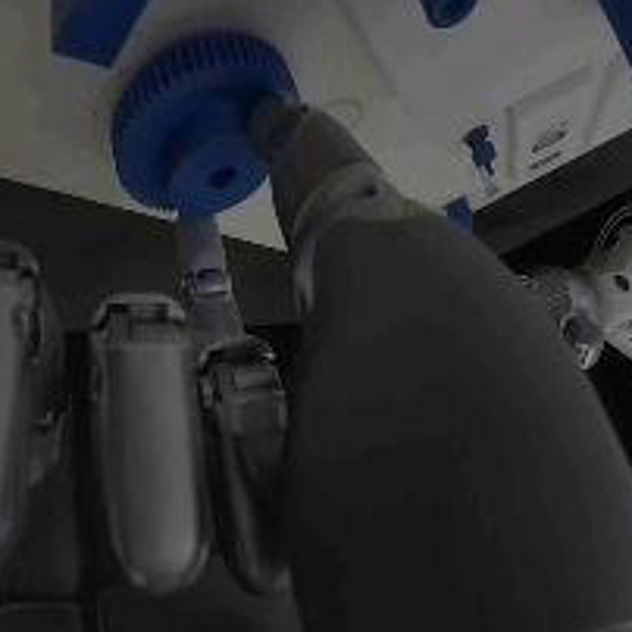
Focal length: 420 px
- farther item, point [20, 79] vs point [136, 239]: point [136, 239]
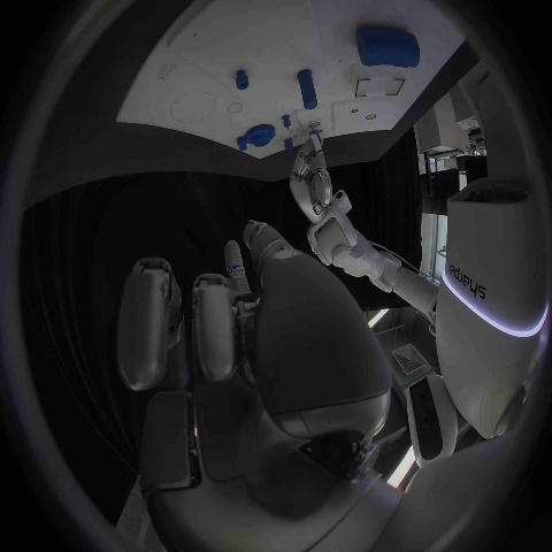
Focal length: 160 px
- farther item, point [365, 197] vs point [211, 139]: point [365, 197]
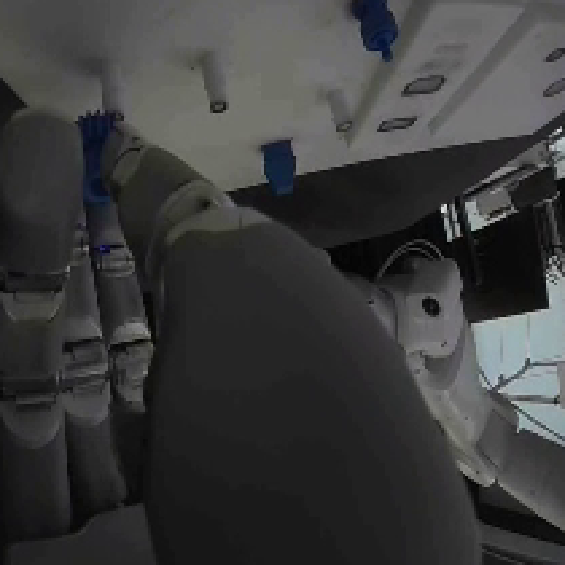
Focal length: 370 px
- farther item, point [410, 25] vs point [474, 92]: point [474, 92]
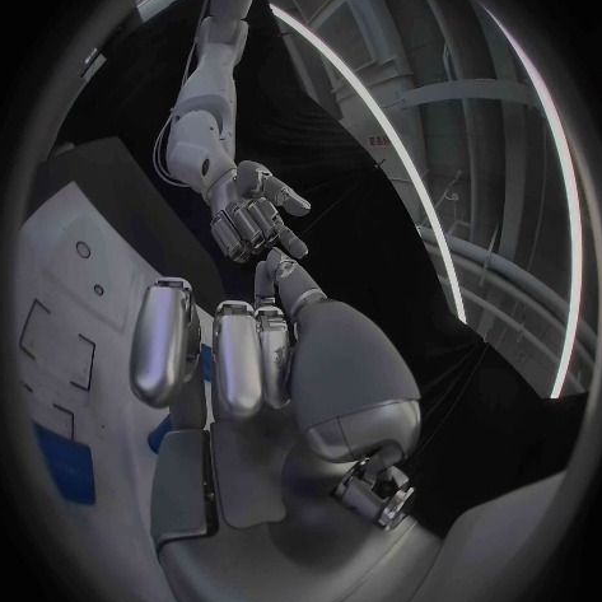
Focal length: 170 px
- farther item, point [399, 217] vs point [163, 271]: point [399, 217]
